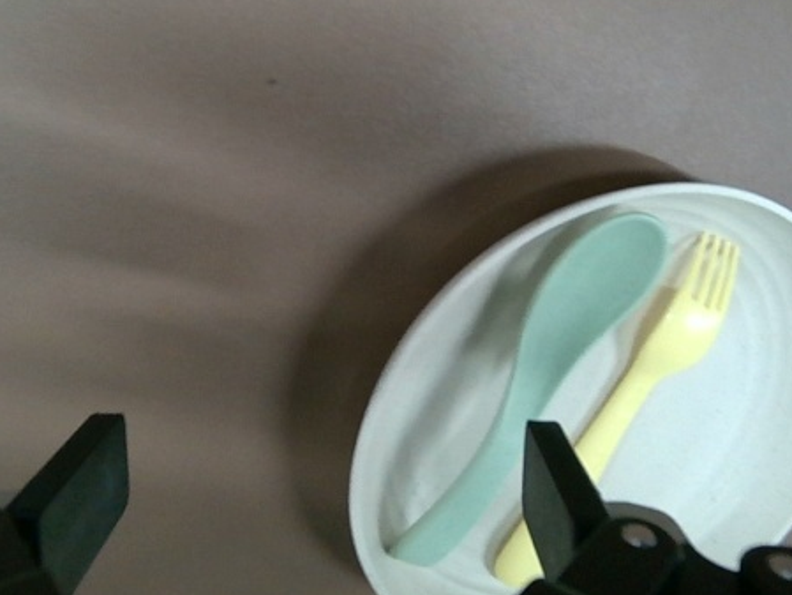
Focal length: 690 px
Question: How far forward of the tool tip is the teal spoon at pixel [607, 271], along the tool axis?
Options: 14.2cm | 2.9cm | 31.2cm | 6.5cm
Answer: 6.5cm

Question: What's the image-vertical offset of the teal spoon at pixel [607, 271] from the gripper's line in the wrist camera?
Options: 3.3cm down | 3.3cm up
Answer: 3.3cm up

Question: Distance the end effector must still advance to come level with the fork at pixel [690, 323]?
Options: 8.2cm | 31.9cm | 62.9cm | 16.2cm
Answer: 8.2cm

